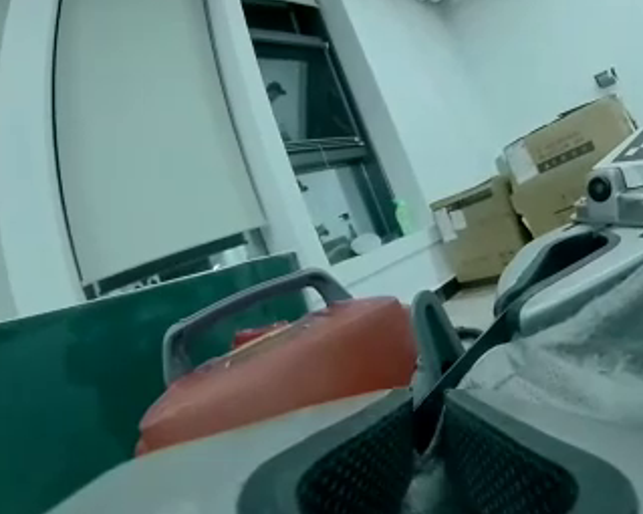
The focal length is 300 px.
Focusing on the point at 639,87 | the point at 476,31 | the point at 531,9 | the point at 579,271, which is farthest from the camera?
the point at 476,31

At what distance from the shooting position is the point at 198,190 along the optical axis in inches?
52.94

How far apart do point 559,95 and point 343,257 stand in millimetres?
2304

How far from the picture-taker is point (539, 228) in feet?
3.620

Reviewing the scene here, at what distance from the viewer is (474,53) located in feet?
7.685

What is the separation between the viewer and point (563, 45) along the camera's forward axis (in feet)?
5.482

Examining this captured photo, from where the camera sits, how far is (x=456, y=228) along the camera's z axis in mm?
1505

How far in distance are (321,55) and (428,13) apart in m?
1.382

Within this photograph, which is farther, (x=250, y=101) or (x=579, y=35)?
(x=579, y=35)

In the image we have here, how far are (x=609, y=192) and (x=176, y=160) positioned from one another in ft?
4.902

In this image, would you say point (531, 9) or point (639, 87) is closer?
point (639, 87)

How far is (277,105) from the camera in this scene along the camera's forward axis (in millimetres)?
1775

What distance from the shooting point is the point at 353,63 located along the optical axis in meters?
1.833

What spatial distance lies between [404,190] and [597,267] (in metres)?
1.808

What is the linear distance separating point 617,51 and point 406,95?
6.047 feet

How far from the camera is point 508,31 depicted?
2.005 meters

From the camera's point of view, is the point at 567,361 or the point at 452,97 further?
the point at 452,97

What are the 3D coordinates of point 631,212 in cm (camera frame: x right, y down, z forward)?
(18.4, -2.7, 11.9)

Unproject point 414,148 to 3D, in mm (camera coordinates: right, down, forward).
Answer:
(550, -686, 1762)

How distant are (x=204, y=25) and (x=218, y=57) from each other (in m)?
0.259

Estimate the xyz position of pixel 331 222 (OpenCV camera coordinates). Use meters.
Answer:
(0.057, -0.206, 1.857)

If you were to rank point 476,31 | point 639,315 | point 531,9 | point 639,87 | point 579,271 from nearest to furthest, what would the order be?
point 639,315 < point 579,271 < point 639,87 < point 531,9 < point 476,31

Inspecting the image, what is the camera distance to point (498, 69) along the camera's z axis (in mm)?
2208
